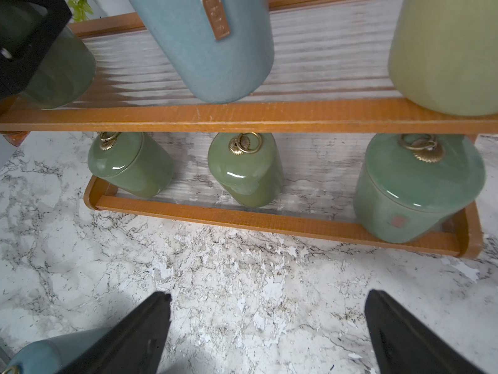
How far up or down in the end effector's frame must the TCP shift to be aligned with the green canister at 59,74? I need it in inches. up by 3.4 inches
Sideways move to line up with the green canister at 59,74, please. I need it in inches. left by 7.1 inches
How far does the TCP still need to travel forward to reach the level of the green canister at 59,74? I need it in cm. approximately 14.1 centimetres
